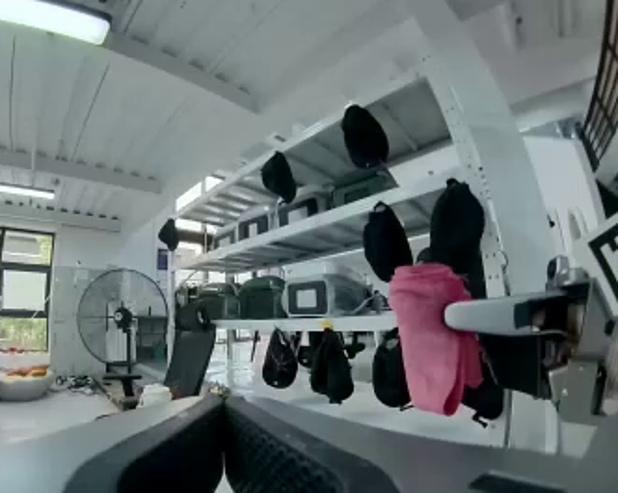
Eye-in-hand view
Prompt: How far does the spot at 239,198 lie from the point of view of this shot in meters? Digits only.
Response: 1.89

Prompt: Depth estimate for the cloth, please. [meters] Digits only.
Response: 0.27

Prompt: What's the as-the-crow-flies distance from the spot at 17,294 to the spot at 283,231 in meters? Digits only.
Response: 4.85

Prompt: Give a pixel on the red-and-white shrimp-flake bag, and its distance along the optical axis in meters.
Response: Red-and-white shrimp-flake bag not found

